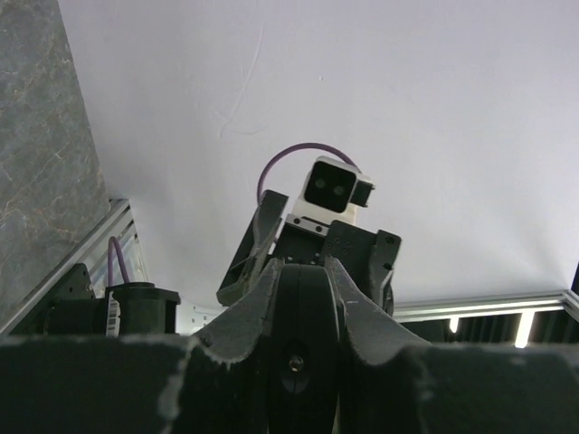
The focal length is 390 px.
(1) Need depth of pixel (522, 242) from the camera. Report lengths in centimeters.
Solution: 80.2 centimeters
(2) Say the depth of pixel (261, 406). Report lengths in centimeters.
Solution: 7.2 centimeters
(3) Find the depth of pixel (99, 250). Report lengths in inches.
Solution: 24.2 inches
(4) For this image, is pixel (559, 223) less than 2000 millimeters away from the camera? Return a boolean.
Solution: True
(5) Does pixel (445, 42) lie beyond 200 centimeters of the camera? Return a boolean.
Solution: False
